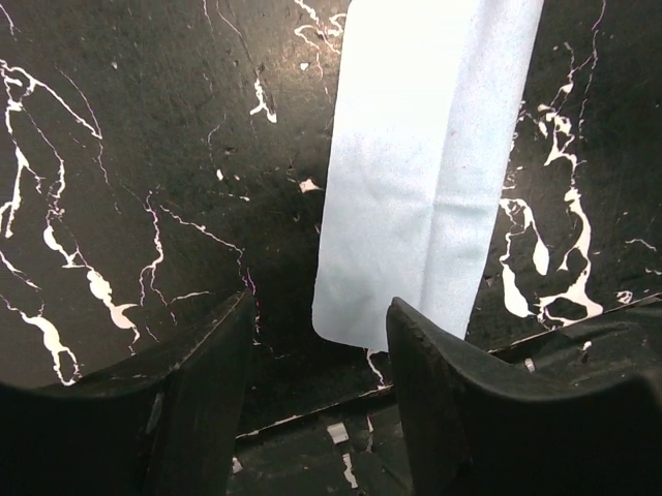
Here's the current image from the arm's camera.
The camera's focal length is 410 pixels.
Query: Need the left-right offset of the light blue cloth seen at [424, 176] wrt the fingertips.
Result: Close to 0.040m to the right.
Query: How far is the light blue cloth seen at [424, 176] in front of your fingers, counting only the direction they point?
Result: The light blue cloth seen at [424, 176]: 0.041m.
